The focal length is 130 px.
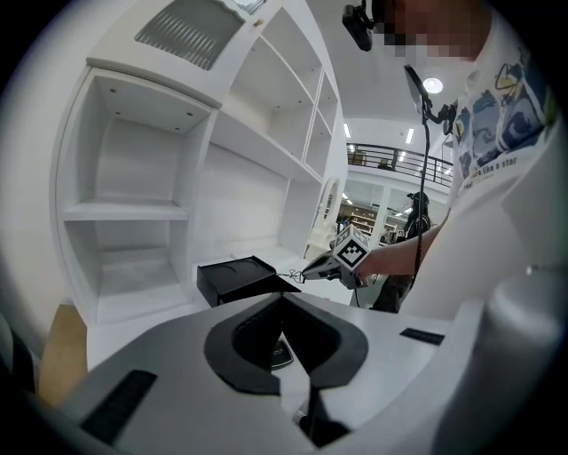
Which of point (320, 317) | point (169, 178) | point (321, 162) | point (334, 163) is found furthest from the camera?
point (334, 163)

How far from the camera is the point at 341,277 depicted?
0.314 m

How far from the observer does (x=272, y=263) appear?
69.6 centimetres

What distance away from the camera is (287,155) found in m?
0.447

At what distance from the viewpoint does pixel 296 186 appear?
884 mm

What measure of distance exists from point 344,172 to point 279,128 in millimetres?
1939

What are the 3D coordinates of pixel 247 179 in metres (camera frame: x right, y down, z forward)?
(-0.171, -0.238, 0.624)

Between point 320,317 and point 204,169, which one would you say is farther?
point 204,169

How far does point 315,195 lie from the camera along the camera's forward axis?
0.816 metres

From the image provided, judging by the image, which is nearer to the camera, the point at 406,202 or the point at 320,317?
the point at 320,317

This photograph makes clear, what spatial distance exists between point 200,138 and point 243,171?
0.363 meters

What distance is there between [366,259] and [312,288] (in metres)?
0.330

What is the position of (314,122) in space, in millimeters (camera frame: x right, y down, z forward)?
(179, -583, 609)

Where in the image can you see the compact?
[280,355]

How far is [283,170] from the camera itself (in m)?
0.681

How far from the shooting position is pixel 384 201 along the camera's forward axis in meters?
3.286

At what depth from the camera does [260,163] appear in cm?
62.3

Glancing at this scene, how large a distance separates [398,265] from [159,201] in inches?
26.25
